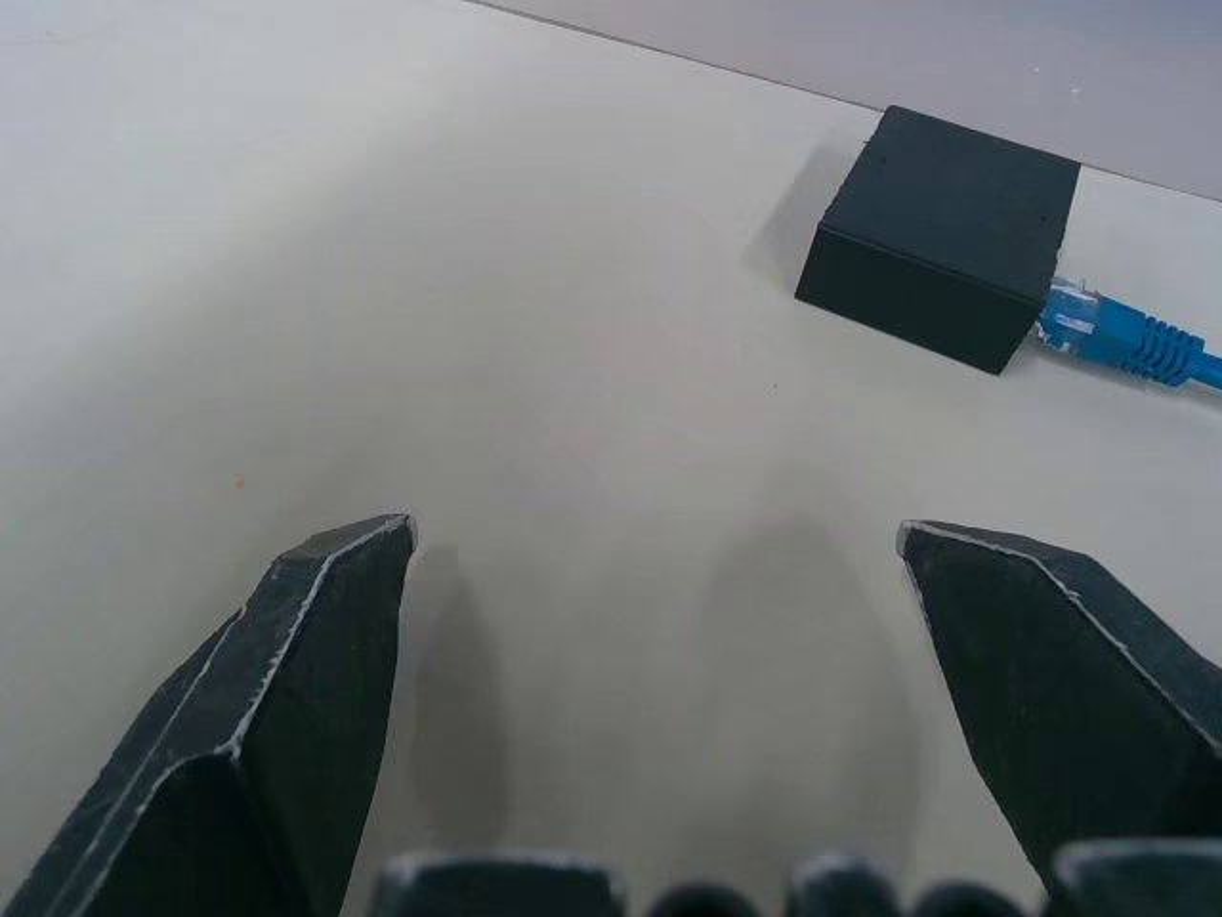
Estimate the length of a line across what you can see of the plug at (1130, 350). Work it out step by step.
Real size ≈ 1.2 cm
Endpoints: (1121, 371), (1147, 313)
Size in the image = √((1147 − 1121)² + (371 − 313)²) = 64 px
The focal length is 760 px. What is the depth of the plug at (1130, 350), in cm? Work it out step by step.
Distance from the camera = focal length × real size ÷ size in the image = 760 × 1.2 ÷ 64 = 14.2 cm
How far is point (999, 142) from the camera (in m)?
0.17
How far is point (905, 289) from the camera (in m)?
0.14
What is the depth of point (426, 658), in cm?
10.1
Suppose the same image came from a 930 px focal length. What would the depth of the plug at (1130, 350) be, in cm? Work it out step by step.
Distance from the camera = focal length × real size ÷ size in the image = 930 × 1.2 ÷ 64 = 17.4 cm
